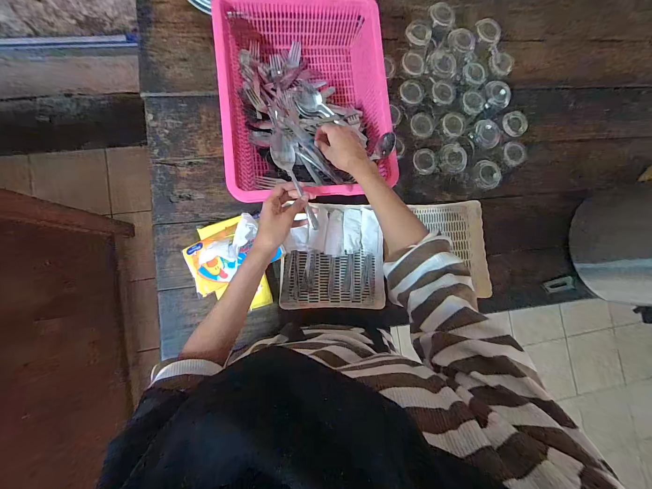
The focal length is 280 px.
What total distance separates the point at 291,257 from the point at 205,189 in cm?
23.6

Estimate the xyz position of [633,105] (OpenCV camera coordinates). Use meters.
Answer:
(0.890, -0.402, 0.806)

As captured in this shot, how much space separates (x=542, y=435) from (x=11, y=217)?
3.401 ft

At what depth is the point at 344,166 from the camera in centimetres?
46.3

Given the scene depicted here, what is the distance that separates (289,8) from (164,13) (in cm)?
30.4

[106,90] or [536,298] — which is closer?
[536,298]

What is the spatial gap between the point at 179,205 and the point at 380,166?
0.422 meters

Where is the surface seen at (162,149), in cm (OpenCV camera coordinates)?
(-34.3, -20.0, 58.4)

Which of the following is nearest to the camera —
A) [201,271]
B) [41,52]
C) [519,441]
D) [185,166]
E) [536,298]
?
[519,441]

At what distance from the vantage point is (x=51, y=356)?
2.233 feet

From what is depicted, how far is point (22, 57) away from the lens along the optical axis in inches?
42.15

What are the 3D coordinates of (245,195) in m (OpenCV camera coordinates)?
(-0.142, -0.086, 0.490)

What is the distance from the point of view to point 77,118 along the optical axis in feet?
4.198

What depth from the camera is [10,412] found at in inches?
22.82

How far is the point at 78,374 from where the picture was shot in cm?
73.1

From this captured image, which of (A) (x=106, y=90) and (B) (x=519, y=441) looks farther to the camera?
(A) (x=106, y=90)

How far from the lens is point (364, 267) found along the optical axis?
1.998 ft

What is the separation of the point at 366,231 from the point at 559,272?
1.453 feet

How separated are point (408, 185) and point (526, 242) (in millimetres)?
315

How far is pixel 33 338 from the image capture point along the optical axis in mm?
650

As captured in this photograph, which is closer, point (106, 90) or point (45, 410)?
point (45, 410)

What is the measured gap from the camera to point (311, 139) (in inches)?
21.31

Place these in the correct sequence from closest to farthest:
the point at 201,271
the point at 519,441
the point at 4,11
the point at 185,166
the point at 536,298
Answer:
the point at 519,441
the point at 201,271
the point at 185,166
the point at 536,298
the point at 4,11
